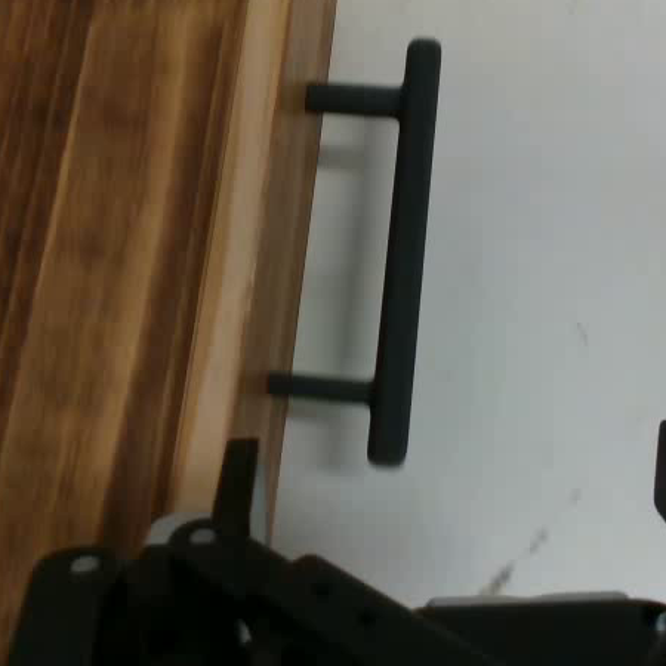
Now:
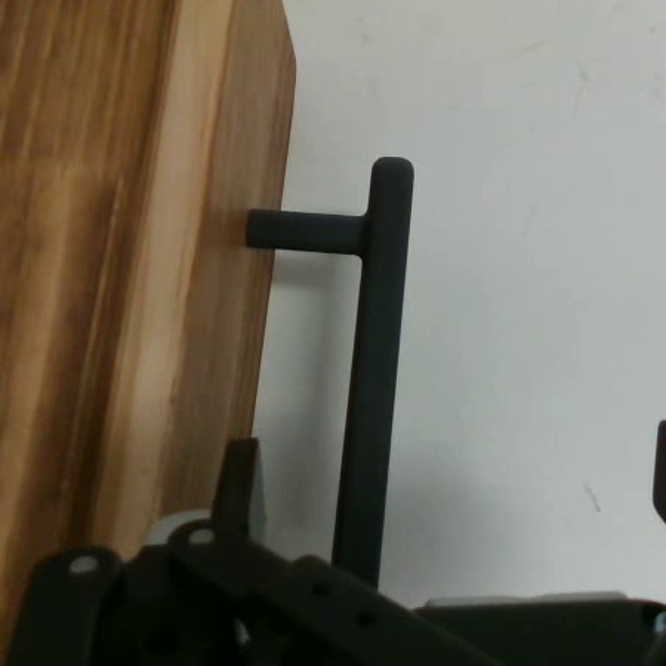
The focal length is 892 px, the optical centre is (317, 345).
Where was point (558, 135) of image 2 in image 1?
[555, 48]
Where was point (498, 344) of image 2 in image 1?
[505, 212]
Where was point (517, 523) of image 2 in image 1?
[521, 350]
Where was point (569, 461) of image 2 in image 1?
[563, 301]
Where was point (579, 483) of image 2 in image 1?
[571, 318]
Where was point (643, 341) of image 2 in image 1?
[623, 209]
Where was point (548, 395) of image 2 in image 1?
[546, 252]
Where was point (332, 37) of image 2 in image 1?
out of view
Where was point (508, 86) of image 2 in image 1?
[513, 9]
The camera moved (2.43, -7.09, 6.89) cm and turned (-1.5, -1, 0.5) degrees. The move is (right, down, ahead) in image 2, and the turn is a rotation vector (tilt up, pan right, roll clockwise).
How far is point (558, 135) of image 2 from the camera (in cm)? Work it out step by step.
Same point in image 1: (555, 48)
Lens distortion: small
Corrected for the turn = (555, 48) rotated by (1.5, 1, -0.5) degrees = (571, 18)
Disparity in y = 18 - 135 = -117 px
Pixels from centre = 18 - 345 = -327 px
Depth = (focal length * move down - pixels from centre * move ahead) / disparity = (892 * (-7.09) - (-327) * 6.89) / (-117) = (-6324.28 - (-2253.03)) / (-117) = -4071.25 / (-117) = 34.8 cm
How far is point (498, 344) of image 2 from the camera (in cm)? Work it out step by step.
Same point in image 1: (505, 212)
Lens distortion: small
Corrected for the turn = (505, 212) rotated by (1.5, 1, -0.5) degrees = (521, 186)
Disparity in y = 186 - 344 = -158 px
Pixels from centre = 186 - 345 = -159 px
Depth = (focal length * move down - pixels from centre * move ahead) / disparity = (892 * (-7.09) - (-159) * 6.89) / (-158) = (-6324.28 - (-1095.51)) / (-158) = -5228.77 / (-158) = 33.1 cm
